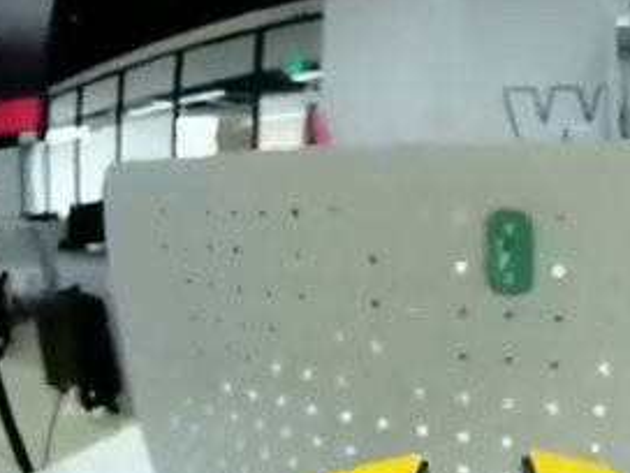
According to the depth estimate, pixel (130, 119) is 5.01 m from the camera.
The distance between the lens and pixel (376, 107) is 2.78 m.
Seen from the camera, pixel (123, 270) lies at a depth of 0.41 m.
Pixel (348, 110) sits 2.86 m from the camera.
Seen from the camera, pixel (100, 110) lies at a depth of 5.23 m.
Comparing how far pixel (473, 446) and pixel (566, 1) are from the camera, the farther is pixel (566, 1).
